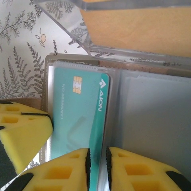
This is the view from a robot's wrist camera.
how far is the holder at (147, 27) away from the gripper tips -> 2.9 inches
